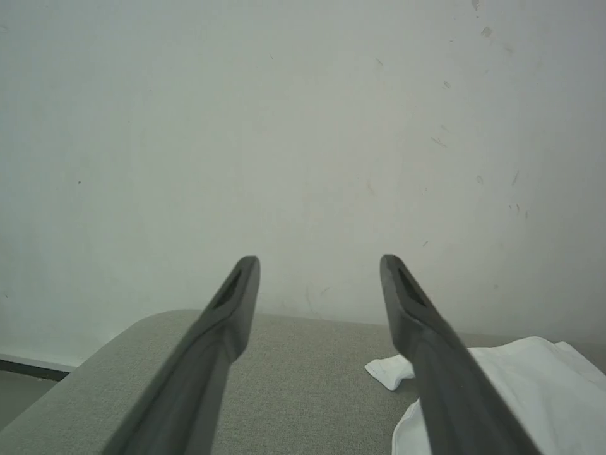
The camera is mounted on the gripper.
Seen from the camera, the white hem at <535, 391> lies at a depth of 0.35 meters.
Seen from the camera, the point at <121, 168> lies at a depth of 0.68 meters.
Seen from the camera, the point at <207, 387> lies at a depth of 0.07 meters.
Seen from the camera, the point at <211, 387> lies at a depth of 0.07 meters.
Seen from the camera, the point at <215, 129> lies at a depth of 0.61 meters.
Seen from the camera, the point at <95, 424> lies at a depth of 0.34 meters.
